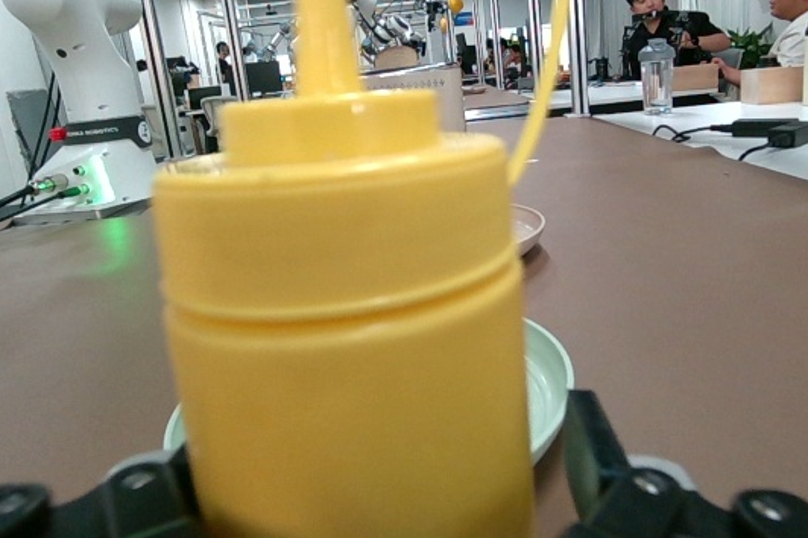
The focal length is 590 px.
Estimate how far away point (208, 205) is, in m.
0.09
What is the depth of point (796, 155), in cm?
88.2
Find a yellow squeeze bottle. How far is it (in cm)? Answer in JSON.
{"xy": [347, 283], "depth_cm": 8.5}
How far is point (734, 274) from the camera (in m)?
0.46
